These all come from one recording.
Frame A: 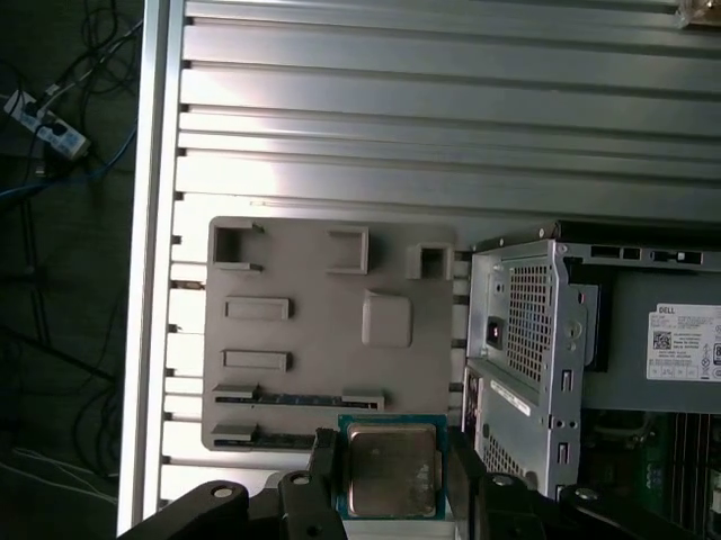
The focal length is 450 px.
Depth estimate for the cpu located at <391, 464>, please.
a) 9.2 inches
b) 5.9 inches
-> b
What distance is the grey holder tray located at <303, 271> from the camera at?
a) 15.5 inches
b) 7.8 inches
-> a
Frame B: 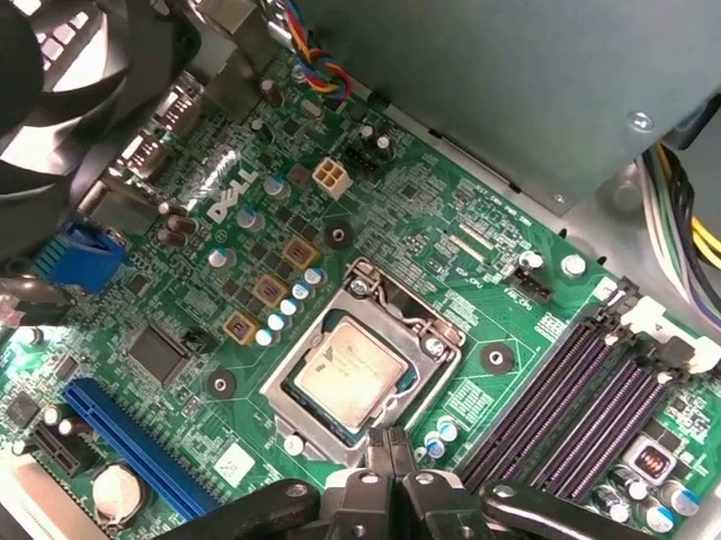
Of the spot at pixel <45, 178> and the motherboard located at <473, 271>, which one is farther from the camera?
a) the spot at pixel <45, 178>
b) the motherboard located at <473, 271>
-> b
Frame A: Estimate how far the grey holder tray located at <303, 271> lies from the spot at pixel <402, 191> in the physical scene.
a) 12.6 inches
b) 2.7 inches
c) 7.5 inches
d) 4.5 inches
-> d
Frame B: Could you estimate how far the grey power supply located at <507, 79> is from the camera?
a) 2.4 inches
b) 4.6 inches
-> b
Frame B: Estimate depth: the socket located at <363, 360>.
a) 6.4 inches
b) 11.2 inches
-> a
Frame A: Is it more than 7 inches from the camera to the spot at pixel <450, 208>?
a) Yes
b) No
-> a
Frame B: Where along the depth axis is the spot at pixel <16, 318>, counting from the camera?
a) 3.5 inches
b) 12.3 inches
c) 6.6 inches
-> c
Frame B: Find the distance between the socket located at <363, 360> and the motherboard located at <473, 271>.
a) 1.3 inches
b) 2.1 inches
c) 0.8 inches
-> b
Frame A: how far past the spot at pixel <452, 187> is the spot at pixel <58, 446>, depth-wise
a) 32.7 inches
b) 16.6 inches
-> a
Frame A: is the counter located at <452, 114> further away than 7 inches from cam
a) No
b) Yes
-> b
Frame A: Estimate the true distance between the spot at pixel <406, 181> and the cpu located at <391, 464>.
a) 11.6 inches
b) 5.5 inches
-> a
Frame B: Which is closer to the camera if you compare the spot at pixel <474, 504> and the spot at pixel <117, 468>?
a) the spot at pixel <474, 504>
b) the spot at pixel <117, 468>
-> a
